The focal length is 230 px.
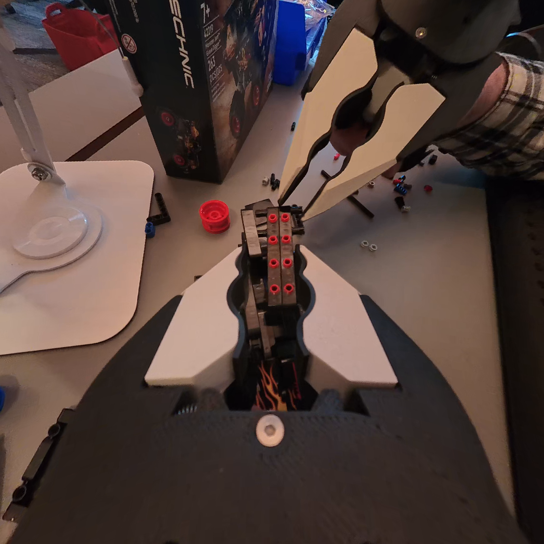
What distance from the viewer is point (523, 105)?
0.202 metres

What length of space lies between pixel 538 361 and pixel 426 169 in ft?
0.866

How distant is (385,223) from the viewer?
0.277 metres

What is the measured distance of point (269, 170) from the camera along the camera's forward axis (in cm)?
30.6

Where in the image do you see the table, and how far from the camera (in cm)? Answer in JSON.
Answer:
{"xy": [412, 279], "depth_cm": 24.2}

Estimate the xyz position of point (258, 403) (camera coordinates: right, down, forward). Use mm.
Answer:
(-7, 71, 123)

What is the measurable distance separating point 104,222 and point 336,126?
0.243 m

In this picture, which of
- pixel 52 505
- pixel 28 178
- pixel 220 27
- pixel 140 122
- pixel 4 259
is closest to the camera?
pixel 52 505

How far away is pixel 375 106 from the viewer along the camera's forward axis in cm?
15.0

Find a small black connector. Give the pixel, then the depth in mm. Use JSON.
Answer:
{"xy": [297, 219], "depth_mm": 156}

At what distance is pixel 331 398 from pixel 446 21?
19.2cm

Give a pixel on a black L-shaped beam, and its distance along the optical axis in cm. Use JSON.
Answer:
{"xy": [160, 210], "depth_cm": 25.1}

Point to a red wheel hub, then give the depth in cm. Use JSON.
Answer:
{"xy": [214, 216], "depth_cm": 24.6}

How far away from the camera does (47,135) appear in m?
0.306

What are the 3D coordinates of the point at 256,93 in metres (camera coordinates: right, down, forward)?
(-0.022, -0.254, 0.326)

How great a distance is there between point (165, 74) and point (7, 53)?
0.105 meters

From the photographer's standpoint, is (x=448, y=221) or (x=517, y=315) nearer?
(x=517, y=315)

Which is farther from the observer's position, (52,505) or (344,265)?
(344,265)

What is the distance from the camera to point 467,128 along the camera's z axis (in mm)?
219

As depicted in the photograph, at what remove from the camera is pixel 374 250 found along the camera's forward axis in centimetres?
25.4

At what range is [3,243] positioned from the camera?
217mm
